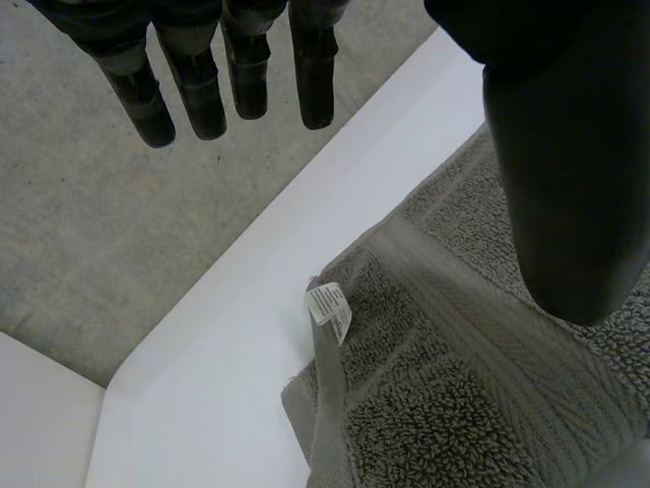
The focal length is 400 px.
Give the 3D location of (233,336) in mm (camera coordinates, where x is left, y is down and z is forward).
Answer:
(95, 91, 408)

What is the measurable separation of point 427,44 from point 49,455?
737mm

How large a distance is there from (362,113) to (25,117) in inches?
17.49

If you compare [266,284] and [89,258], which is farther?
[89,258]

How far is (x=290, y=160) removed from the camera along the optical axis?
0.615 meters

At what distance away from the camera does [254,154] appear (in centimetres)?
59.2

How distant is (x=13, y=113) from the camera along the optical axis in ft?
1.553

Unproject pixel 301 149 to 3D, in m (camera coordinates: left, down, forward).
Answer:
(0.038, -0.151, 0.617)

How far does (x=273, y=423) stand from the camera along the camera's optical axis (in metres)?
0.278

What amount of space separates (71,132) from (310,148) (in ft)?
1.055

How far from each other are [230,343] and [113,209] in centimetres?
27.7

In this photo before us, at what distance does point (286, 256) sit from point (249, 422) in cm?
20.0

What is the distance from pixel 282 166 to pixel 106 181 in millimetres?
245

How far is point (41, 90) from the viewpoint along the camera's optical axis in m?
0.478

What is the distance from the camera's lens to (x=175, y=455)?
0.330 m

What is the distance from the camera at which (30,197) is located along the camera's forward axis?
0.499 meters

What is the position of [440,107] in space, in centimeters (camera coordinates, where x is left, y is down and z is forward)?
(-13.0, -15.9, 45.1)

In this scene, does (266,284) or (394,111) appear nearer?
(266,284)

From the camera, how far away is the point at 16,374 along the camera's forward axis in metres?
0.468

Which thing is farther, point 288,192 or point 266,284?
point 288,192

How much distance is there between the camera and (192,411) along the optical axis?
0.362 m
